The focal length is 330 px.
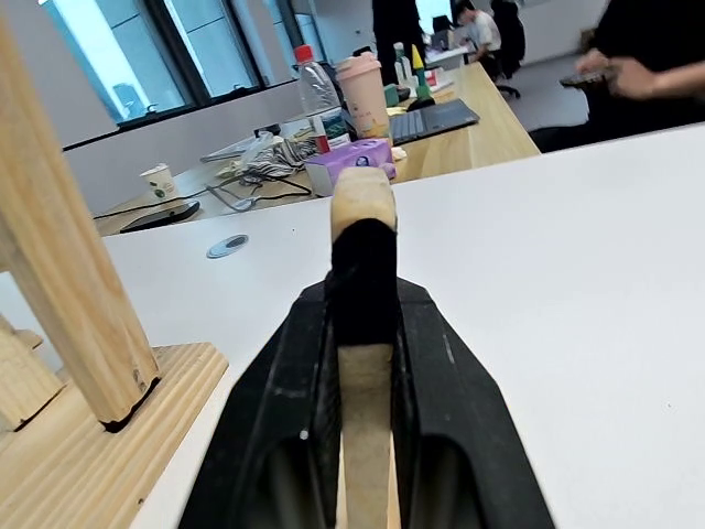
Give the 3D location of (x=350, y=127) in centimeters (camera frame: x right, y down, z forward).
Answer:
(-1.8, -30.3, 68.6)

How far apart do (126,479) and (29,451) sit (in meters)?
0.073

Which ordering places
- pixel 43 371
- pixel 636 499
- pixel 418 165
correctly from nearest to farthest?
pixel 636 499 → pixel 43 371 → pixel 418 165

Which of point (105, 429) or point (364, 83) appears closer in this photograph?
point (105, 429)

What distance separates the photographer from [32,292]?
0.150 meters

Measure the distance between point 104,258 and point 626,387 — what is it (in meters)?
0.269

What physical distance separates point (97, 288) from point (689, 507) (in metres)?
0.269

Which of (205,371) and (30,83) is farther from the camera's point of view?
(205,371)

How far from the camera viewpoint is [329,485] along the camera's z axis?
0.202 ft

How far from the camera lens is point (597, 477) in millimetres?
131

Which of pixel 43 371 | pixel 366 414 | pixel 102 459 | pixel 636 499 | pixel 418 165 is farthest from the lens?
pixel 418 165

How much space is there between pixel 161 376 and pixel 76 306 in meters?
0.072

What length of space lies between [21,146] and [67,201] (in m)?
0.028

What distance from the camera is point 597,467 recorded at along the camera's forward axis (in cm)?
13.4

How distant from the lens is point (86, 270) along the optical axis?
16.6 centimetres

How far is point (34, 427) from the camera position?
0.204 meters

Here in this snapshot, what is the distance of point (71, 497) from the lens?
0.511 ft

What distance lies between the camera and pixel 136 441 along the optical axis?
180mm

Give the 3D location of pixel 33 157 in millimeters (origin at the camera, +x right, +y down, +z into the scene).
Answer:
(-140, -51, 142)

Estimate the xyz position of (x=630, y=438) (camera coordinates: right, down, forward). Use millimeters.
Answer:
(114, 69, 140)

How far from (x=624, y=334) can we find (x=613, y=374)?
3.0 cm

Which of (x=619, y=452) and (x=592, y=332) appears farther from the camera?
(x=592, y=332)

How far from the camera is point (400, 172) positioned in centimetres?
60.0
